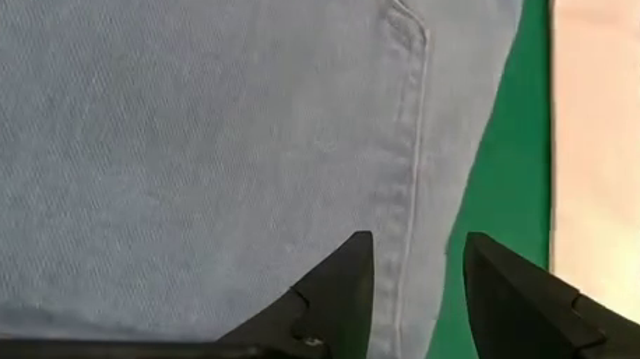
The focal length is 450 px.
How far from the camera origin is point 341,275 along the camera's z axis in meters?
0.079

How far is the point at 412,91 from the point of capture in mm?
195

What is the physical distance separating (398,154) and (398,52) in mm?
46

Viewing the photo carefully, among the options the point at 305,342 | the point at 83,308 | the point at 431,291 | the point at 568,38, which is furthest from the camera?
the point at 568,38

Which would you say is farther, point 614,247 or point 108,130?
point 614,247

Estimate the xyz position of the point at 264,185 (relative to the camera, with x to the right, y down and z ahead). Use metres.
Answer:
(-0.020, 0.002, 0.171)

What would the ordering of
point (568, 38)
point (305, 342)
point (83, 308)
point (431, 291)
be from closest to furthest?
point (305, 342) < point (83, 308) < point (431, 291) < point (568, 38)

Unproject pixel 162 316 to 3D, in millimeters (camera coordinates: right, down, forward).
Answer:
(-52, 45, 155)

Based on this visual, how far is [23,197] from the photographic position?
0.147 meters

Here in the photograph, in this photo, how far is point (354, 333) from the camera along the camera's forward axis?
0.076 metres

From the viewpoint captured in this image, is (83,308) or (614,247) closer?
(83,308)

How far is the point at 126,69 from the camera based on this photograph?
160mm

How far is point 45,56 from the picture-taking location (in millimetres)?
152

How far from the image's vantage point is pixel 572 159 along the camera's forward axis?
0.759 ft

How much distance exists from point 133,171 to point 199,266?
3.9 cm

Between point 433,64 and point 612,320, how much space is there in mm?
158

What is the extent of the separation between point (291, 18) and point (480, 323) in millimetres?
138

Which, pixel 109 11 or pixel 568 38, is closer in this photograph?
pixel 109 11

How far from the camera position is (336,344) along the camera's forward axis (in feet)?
0.205

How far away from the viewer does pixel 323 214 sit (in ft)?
0.575

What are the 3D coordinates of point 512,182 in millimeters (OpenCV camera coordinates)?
(96, 1, 219)

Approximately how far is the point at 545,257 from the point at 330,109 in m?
0.134

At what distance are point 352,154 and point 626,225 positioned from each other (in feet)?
0.555
